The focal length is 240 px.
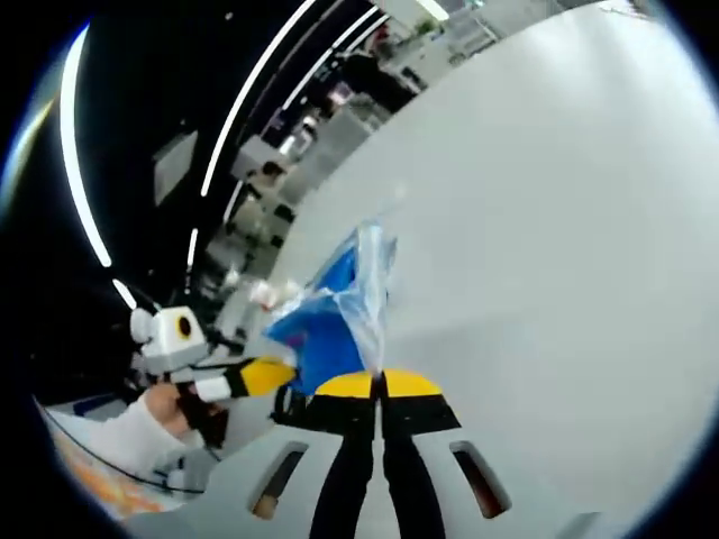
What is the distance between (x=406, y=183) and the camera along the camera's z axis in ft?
1.407

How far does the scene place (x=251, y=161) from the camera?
4.135 metres

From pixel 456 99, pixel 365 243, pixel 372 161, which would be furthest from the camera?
pixel 372 161

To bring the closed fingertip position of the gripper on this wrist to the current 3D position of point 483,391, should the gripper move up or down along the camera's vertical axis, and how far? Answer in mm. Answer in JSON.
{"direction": "down", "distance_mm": 46}

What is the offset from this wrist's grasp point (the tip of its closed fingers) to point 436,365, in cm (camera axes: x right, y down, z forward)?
(4.7, 4.0, 7.4)

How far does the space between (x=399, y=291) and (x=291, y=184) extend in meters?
2.434

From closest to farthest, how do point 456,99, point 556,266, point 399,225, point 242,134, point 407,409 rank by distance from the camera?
1. point 407,409
2. point 556,266
3. point 399,225
4. point 456,99
5. point 242,134

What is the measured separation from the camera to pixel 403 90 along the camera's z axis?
213.4cm

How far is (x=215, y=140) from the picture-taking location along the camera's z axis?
320.2cm

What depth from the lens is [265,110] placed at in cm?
382.1

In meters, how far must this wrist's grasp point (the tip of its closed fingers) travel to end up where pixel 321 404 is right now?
0.063

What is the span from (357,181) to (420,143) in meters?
0.248

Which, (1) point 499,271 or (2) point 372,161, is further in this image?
(2) point 372,161

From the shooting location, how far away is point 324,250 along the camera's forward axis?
22.79 inches

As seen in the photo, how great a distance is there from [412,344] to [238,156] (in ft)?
17.016

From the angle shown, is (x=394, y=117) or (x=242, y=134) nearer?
(x=394, y=117)

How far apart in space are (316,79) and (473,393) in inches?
140.33

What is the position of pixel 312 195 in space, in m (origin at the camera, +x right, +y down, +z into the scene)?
(-0.294, -0.328, 1.117)

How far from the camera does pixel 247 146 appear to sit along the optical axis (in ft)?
12.918

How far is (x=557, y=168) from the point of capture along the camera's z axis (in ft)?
0.607

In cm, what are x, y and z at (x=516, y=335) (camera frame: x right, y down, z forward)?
(11.3, 5.7, 15.8)

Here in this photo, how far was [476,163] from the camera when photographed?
0.298 meters

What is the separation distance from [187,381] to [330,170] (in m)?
1.121

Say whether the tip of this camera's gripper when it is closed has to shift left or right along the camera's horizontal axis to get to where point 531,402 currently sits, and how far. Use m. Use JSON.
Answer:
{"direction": "right", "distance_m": 0.101}

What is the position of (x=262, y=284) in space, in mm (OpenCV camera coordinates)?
(-224, 45, 448)

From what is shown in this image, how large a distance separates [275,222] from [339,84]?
111.59 inches

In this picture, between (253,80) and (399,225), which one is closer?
(399,225)
